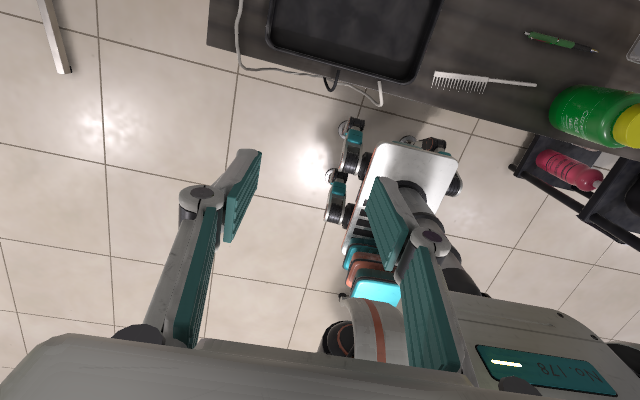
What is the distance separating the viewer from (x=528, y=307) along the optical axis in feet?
1.995

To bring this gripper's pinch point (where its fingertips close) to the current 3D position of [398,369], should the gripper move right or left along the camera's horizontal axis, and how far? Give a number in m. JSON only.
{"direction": "right", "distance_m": 0.018}

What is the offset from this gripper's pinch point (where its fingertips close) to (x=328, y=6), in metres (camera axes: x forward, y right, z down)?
(0.316, 0.016, -0.301)

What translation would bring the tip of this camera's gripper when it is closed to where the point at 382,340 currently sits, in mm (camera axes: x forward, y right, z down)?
(239, 85, 188)

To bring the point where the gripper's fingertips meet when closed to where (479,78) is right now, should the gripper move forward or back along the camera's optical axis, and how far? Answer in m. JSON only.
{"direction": "forward", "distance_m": 0.373}

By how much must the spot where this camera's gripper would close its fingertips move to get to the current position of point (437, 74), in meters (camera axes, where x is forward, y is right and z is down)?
(0.368, 0.206, -0.215)

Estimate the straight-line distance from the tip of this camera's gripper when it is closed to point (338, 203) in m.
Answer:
1.128

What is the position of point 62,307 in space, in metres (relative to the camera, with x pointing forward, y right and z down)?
(2.036, -1.682, 0.702)

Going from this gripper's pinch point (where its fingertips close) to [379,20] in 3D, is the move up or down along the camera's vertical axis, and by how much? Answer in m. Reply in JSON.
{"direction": "up", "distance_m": 0.285}

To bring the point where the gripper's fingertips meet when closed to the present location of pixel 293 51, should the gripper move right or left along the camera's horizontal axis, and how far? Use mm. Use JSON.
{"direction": "left", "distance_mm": 40}

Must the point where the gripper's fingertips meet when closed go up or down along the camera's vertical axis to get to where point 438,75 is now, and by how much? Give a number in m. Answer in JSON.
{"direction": "up", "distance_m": 0.213}

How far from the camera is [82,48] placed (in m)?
1.367

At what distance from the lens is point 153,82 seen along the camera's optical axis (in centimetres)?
144.0

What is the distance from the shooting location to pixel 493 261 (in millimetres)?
1996

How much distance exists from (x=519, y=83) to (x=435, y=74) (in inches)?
6.07

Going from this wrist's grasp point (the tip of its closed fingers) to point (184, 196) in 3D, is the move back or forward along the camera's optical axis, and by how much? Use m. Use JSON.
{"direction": "back", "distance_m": 0.055}

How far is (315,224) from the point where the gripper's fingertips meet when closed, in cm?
165.5

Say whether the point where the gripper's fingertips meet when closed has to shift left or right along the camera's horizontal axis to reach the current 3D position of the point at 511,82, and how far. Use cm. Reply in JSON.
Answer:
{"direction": "right", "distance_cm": 34.1}
